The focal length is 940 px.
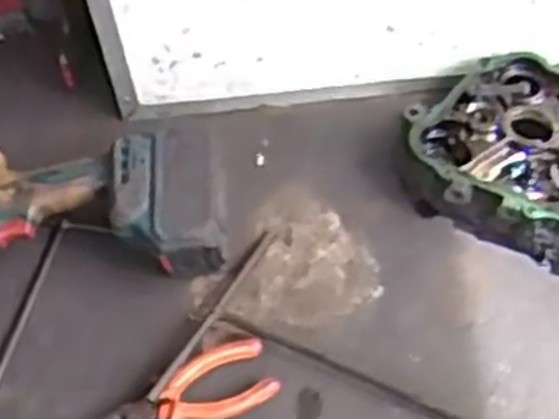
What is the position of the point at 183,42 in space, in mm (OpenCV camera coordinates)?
(-84, -147, 833)

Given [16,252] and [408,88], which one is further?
[408,88]

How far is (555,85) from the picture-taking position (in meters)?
0.836

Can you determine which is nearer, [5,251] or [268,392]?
[268,392]

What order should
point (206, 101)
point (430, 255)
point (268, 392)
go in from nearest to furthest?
point (268, 392)
point (430, 255)
point (206, 101)

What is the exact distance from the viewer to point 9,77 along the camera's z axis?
3.056 feet

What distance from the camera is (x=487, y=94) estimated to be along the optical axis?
82.2 cm

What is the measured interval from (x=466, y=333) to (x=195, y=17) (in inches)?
13.83

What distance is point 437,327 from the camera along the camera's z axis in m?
0.731

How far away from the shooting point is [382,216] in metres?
0.805

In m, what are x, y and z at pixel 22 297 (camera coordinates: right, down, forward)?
(-0.218, 0.074, 0.799)

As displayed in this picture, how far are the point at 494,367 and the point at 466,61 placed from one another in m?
0.296

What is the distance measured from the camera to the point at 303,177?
85.2 centimetres

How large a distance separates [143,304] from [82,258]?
6.5 centimetres

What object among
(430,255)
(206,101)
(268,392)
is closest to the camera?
(268,392)

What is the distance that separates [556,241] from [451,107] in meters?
0.148

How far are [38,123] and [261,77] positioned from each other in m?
0.231

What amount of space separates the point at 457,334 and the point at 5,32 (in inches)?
20.05

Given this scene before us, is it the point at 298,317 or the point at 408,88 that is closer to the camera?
the point at 298,317

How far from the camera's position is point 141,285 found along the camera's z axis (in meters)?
0.801

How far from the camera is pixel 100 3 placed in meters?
0.806

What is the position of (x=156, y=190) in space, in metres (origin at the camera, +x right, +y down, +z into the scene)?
(-0.098, -0.015, 0.751)

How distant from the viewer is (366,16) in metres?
0.824
